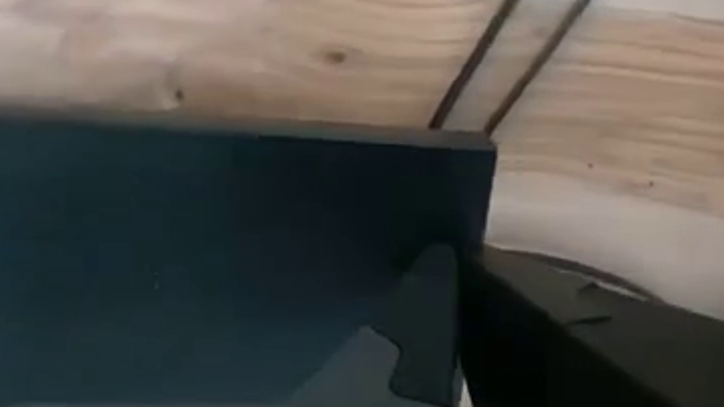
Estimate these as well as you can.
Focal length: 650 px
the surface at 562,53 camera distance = 13.7 cm
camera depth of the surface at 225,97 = 13.6 cm
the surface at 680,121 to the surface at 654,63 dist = 1.5 cm
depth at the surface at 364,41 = 13.4 cm
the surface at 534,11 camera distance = 13.3 cm
